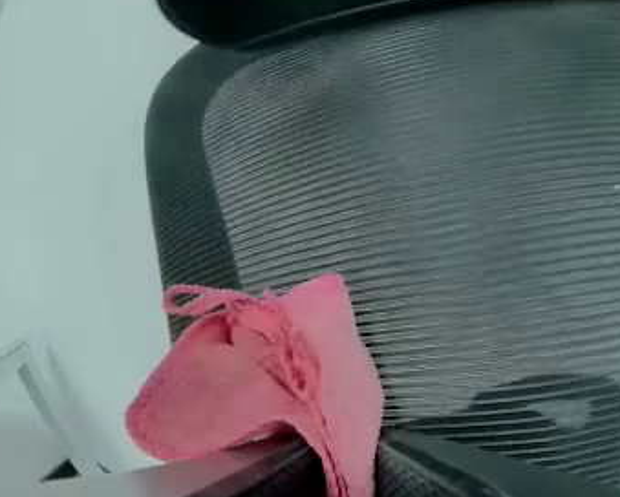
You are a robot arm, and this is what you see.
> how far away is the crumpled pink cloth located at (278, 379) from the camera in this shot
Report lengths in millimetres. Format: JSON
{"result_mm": 93}
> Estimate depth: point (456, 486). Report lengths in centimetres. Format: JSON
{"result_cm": 4.7}
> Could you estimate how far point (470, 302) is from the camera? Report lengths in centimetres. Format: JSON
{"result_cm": 10.6}
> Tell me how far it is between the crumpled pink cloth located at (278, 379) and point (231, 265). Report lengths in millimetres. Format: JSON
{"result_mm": 102}
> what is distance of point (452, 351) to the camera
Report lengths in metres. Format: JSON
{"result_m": 0.105}
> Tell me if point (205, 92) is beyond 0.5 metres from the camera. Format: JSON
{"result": false}
